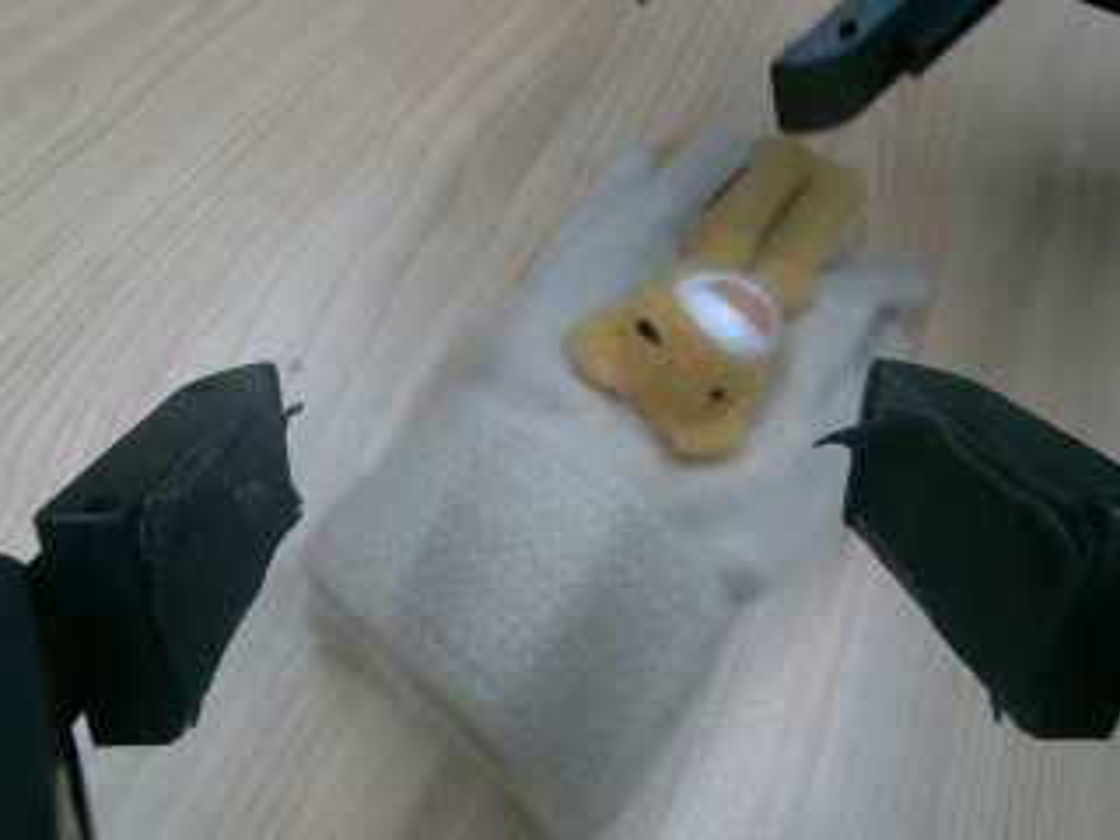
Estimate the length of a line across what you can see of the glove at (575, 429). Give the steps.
Actual size ≈ 8.1 cm
Endpoints: (470, 346), (769, 582)
Size in the image = √((769 - 470)² + (582 - 346)²) = 381 px
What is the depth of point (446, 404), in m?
0.159
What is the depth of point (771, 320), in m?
0.150
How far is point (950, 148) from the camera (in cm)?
28.1
